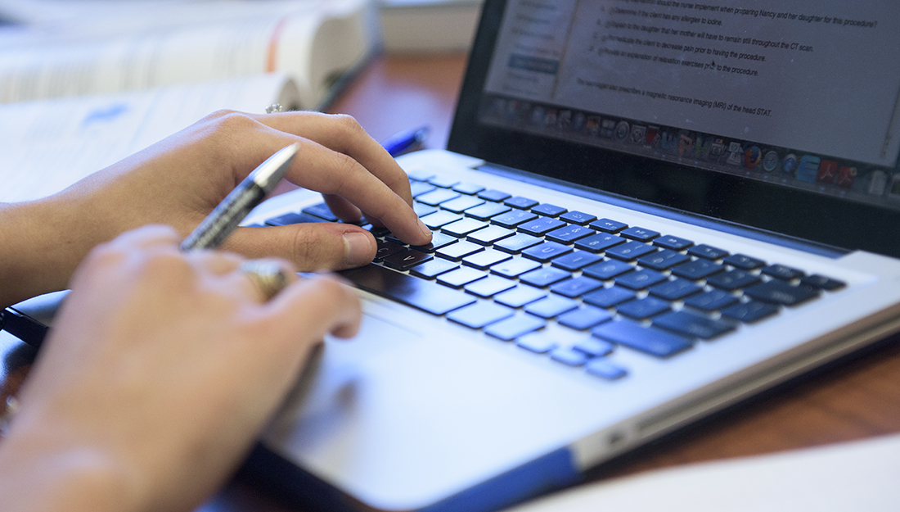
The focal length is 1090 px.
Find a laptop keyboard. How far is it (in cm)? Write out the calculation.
Position in the image: (568, 277)
Edges: (267, 223), (843, 286)
Apparent size = sqrt((843 - 267)**2 + (286 - 223)**2) = 579 px
True size ~ 23.2 cm
Depth = focal length * true size / apparent size = 1090 * 23.2 / 579 = 43.7 cm
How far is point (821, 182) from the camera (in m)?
0.447
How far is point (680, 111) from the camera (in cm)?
50.0
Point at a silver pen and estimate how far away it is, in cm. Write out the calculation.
Position in the image: (240, 201)
Edges: (182, 250), (298, 144)
Apparent size = sqrt((298 - 182)**2 + (250 - 144)**2) = 157 px
True size ~ 5.7 cm
Depth = focal length * true size / apparent size = 1090 * 5.7 / 157 = 39.6 cm
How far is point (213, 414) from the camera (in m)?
0.343
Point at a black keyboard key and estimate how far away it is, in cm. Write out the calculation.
Position in the image: (407, 288)
Edges: (340, 272), (474, 303)
Apparent size = sqrt((474 - 340)**2 + (303 - 272)**2) = 138 px
True size ~ 5.7 cm
Depth = focal length * true size / apparent size = 1090 * 5.7 / 138 = 45.0 cm
